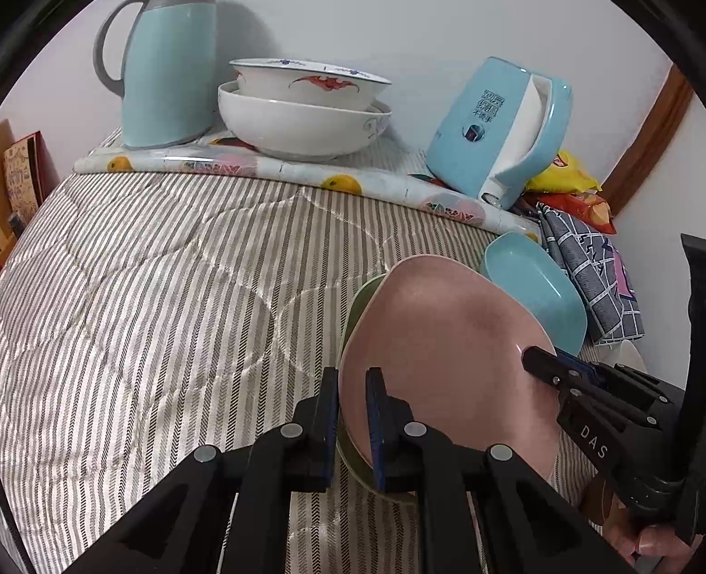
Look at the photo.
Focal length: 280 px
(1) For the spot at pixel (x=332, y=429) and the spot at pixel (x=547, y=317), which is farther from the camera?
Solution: The spot at pixel (x=547, y=317).
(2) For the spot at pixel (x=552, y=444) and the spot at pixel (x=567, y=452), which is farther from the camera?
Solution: The spot at pixel (x=567, y=452).
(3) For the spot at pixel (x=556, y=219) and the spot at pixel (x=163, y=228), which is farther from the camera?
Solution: The spot at pixel (x=556, y=219).
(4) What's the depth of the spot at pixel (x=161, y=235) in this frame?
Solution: 18.3 centimeters.
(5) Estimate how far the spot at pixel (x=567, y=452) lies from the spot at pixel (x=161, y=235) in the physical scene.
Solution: 39.7 centimeters.
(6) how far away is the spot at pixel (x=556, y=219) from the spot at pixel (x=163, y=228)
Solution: 42.4 centimeters.
